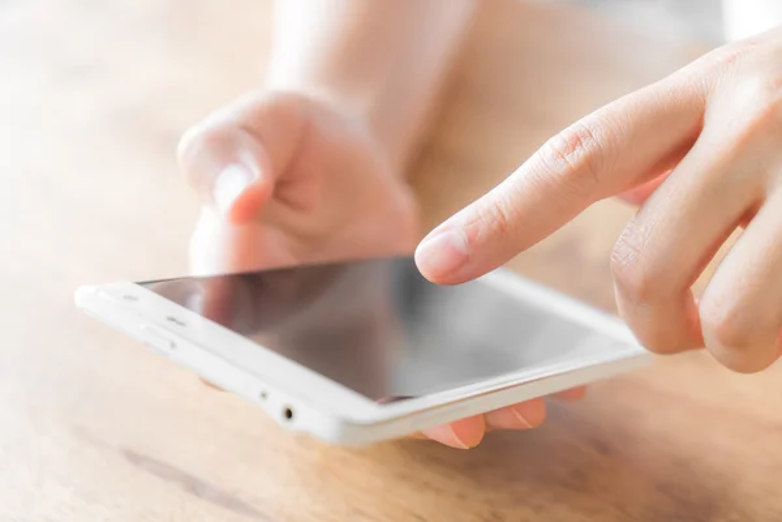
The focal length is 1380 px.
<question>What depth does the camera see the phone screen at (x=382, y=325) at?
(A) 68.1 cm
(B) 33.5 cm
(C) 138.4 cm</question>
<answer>B</answer>
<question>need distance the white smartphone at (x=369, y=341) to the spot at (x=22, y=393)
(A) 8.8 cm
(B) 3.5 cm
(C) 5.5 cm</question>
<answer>A</answer>
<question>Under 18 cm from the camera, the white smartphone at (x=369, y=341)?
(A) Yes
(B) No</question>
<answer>B</answer>
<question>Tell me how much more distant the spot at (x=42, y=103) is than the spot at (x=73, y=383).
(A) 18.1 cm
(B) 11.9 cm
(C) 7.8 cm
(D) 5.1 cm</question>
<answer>B</answer>
